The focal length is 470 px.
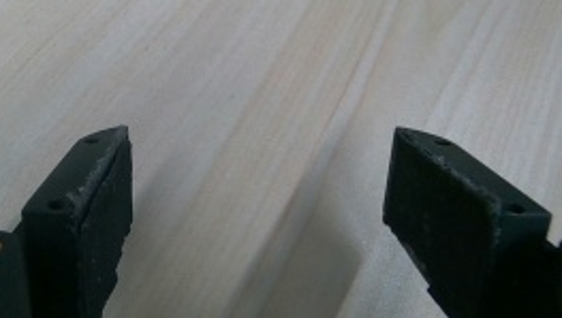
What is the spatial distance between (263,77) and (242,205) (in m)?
0.037

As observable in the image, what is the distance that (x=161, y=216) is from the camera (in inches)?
4.45

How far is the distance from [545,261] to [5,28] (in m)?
0.134

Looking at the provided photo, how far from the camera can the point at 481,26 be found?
0.153m

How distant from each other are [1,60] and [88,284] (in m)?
0.082

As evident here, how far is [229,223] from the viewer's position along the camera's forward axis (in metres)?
0.116

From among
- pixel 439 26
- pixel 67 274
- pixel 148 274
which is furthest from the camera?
pixel 439 26

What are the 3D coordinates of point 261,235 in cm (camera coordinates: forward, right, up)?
(11.7, -0.5, -1.9)

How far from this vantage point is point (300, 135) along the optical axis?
128 mm

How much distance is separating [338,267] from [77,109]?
0.257 feet

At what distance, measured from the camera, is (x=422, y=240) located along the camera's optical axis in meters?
0.090

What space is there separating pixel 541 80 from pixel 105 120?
130mm

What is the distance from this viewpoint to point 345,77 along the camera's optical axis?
137mm

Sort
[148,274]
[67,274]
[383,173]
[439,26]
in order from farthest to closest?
[439,26] → [383,173] → [148,274] → [67,274]

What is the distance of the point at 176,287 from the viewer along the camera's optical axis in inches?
4.28

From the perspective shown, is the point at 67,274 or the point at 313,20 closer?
the point at 67,274

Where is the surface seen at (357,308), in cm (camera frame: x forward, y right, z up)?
(11.6, 1.8, -3.6)

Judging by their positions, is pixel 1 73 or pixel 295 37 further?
pixel 295 37

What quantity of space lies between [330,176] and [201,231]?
0.121ft

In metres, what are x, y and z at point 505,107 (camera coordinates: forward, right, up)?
(0.144, 0.065, 0.015)

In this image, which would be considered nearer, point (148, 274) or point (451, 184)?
point (451, 184)

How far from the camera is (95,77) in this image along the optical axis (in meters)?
0.121

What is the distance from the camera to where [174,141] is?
0.393 ft
